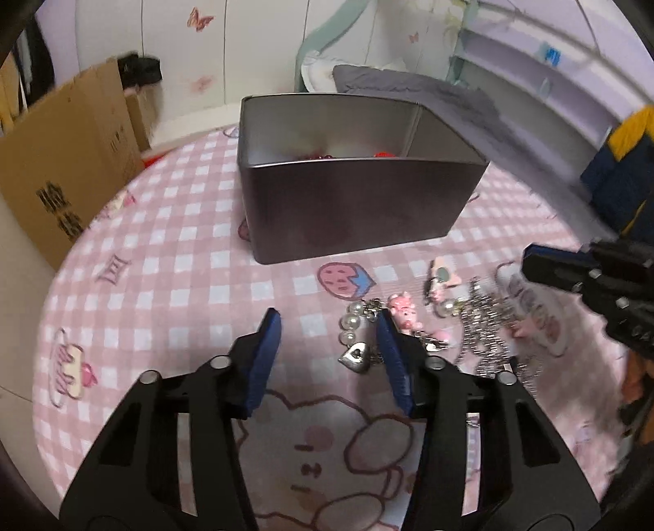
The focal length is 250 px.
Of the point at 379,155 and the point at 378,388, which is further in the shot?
the point at 379,155

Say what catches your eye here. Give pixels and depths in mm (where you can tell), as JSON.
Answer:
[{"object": "counter", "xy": [163, 266], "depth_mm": 132}, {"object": "charm chain", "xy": [360, 347]}]

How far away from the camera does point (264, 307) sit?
0.127 meters

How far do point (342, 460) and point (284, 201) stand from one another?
12.1 cm

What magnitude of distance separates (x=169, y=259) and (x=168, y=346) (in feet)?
0.183

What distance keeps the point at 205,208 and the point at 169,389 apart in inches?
5.20

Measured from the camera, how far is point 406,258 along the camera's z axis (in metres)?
0.158

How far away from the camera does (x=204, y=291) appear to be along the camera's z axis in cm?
12.7

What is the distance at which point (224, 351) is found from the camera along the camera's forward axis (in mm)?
109

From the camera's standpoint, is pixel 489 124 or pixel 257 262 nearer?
pixel 257 262

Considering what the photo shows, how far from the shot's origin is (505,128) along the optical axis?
1039 mm

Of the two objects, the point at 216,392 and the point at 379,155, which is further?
the point at 379,155

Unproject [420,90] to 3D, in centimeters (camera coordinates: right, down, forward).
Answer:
(45.5, -79.6, 101.0)

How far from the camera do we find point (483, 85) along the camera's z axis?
1.209 m

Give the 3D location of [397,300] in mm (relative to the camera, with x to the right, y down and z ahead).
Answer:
(38, 28, 137)

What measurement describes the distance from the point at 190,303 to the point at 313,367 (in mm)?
74

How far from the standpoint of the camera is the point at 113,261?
127mm

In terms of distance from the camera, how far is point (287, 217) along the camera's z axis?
118mm
